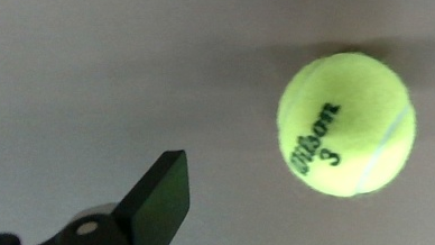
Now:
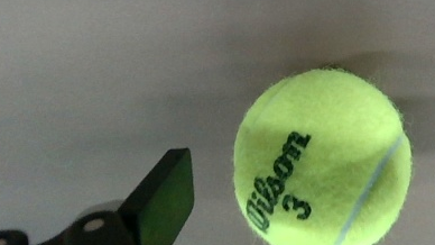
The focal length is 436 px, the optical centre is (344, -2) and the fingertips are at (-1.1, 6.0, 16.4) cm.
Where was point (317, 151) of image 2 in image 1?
[345, 117]
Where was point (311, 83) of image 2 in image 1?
[338, 65]
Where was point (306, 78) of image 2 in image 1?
[334, 60]
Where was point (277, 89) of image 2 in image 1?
[311, 69]
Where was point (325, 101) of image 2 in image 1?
[350, 80]
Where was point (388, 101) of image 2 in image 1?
[397, 79]
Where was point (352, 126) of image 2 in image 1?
[370, 99]
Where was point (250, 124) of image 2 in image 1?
[292, 96]
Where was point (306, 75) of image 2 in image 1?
[333, 58]
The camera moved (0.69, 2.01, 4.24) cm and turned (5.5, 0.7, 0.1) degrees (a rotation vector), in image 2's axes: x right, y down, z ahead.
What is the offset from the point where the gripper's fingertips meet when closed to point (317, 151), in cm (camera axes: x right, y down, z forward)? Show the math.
In image 1: (345, 117)
Lens distortion: small
With the camera's turn undone = (345, 117) rotated by (-5.5, -0.7, -0.1) degrees = (340, 163)
Shift in x = 340 - 317 = 23 px
Pixels from centre = 340 - 344 = -4 px
Depth = (focal length * move right - pixels from centre * move ahead) / shift = (436 * 0.69 - (-4) * 4.24) / 23 = (300.84 - (-16.96)) / 23 = 317.8 / 23 = 13.8 cm
Right of the camera = (x - centre x) * depth / focal length = (317 - 344) * 13.8 / 436 = -0.9 cm
Down from the camera = (y - centre y) * depth / focal length = (151 - (-2)) * 13.8 / 436 = 4.8 cm
From the fingertips = (right, down, depth) - fingertips = (-0.9, 4.8, 13.8) - (-1.1, 6.0, 16.4) = (0.2, -1.2, -2.6) cm
Between the fingers? maybe
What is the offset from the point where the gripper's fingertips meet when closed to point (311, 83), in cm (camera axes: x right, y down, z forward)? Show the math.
In image 1: (338, 65)
Lens distortion: small
With the camera's turn undone = (338, 65) rotated by (-5.5, -0.7, -0.1) degrees = (333, 109)
Shift in y = 109 - 83 = 26 px
Pixels from centre = 109 - (-2) = 111 px
Depth = (focal length * move down - pixels from centre * move ahead) / shift = (436 * 2.01 - 111 * 4.24) / 26 = (876.36 - 470.64) / 26 = 405.72 / 26 = 15.6 cm
Right of the camera = (x - centre x) * depth / focal length = (311 - 344) * 15.6 / 436 = -1.2 cm
Down from the camera = (y - centre y) * depth / focal length = (83 - (-2)) * 15.6 / 436 = 3.0 cm
From the fingertips = (right, down, depth) - fingertips = (-1.2, 3.0, 15.6) - (-1.1, 6.0, 16.4) = (-0.1, -3.0, -0.8) cm
Between the fingers? no
